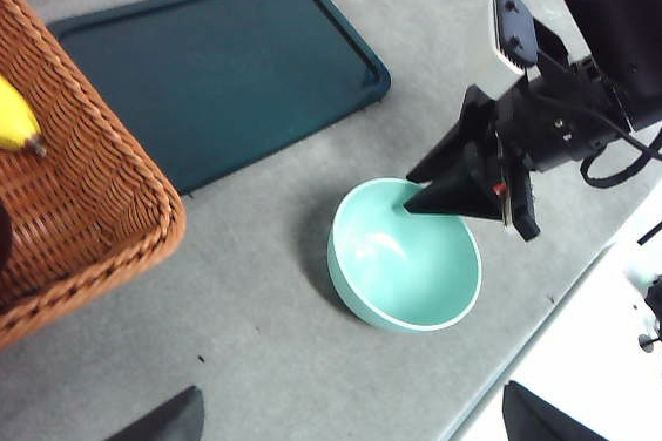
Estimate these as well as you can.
Would the banana survive a crop that discards the left half of the image? Answer: no
Are both of these false from the camera's view: 'the banana is left of the gripper' and 'the gripper is right of the banana'? Answer: no
If the two vertical halves of the frame changed places, would the part of the brown wicker basket @ (x=96, y=214) be found to the left of the centre line? Answer: no
